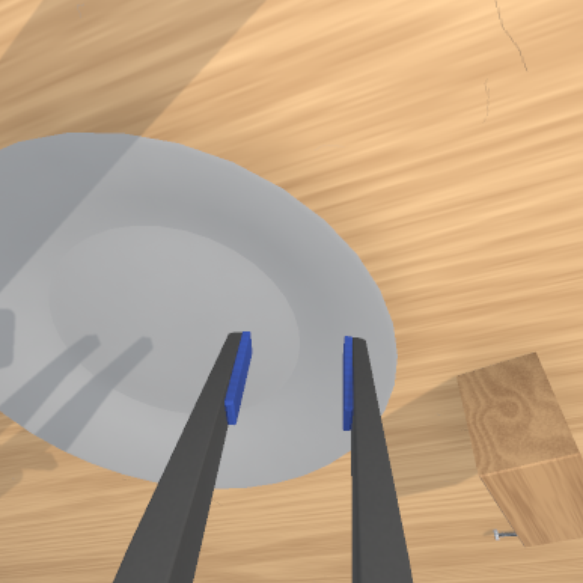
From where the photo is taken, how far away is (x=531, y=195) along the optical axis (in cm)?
19.2

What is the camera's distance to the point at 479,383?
252mm

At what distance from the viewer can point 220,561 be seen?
17.80 inches

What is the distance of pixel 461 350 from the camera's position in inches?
9.97

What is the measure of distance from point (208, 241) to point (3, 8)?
0.119 m

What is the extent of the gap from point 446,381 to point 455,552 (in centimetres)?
21.3

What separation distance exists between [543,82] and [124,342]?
249 mm

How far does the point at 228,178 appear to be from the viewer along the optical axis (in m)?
0.183

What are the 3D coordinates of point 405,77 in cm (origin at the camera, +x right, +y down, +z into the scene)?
(4.5, -8.4, 17.0)

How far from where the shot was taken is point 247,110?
7.35 inches

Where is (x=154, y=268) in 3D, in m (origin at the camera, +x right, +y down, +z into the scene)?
(-0.070, -0.012, 0.240)

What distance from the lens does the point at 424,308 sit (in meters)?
0.238

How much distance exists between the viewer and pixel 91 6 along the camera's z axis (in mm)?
171
